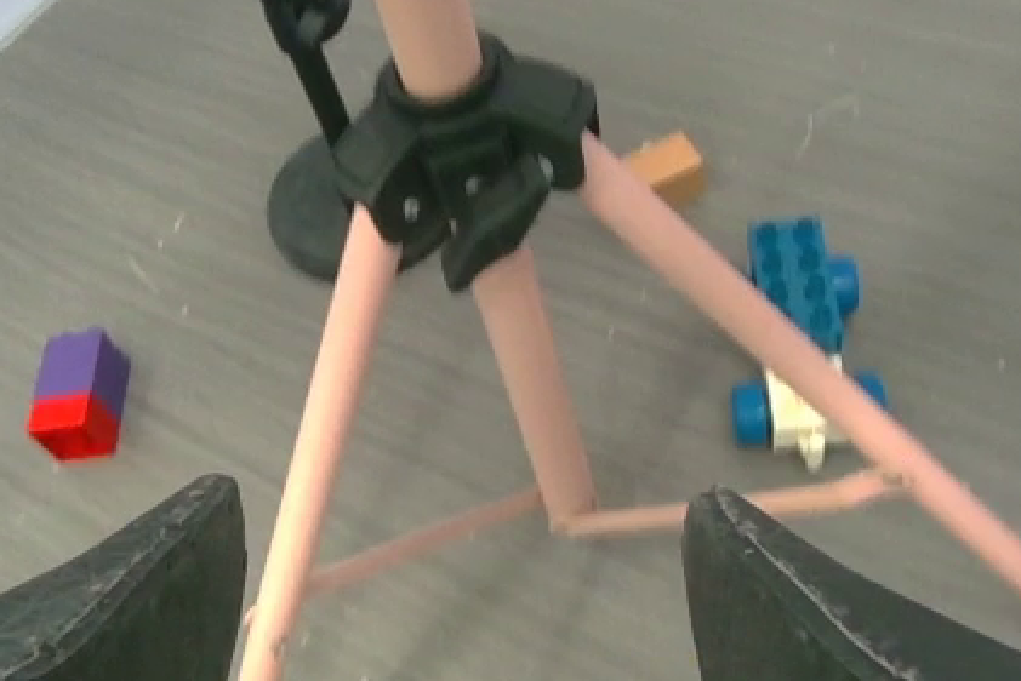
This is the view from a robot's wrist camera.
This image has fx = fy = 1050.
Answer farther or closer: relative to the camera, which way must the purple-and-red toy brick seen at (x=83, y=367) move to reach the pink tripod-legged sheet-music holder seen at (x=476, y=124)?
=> closer
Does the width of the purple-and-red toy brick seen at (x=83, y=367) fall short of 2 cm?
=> no
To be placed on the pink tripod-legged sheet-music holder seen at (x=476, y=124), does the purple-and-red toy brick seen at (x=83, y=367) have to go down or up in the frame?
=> up
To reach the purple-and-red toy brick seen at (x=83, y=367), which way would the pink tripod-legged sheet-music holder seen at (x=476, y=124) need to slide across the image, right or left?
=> left
